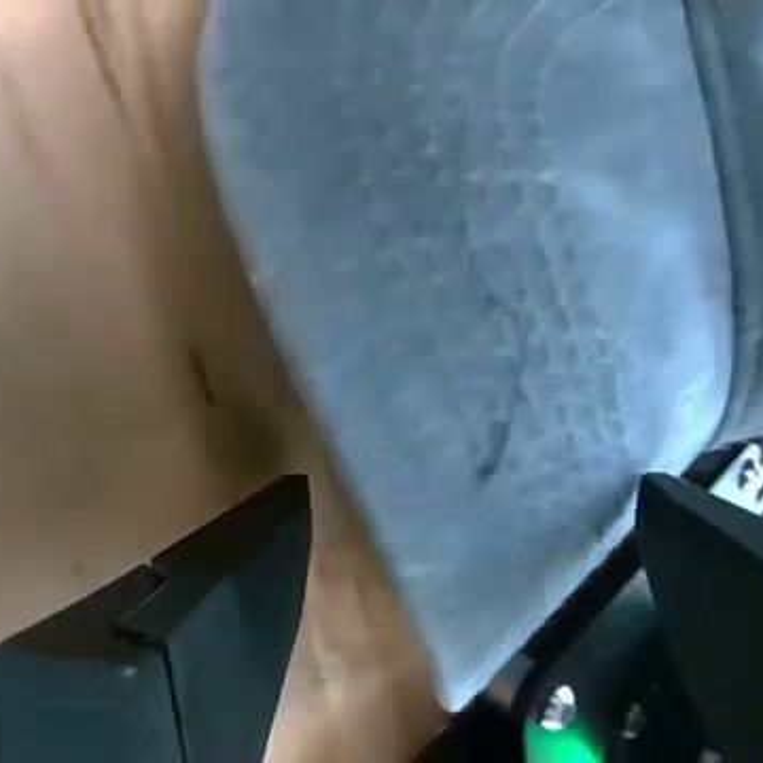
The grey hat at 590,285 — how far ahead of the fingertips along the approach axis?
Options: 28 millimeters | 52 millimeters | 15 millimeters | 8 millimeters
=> 28 millimeters
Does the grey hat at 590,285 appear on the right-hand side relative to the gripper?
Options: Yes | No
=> Yes
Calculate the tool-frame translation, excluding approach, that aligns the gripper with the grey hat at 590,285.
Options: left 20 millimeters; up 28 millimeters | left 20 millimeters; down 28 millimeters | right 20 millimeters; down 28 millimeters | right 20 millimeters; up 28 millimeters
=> right 20 millimeters; up 28 millimeters
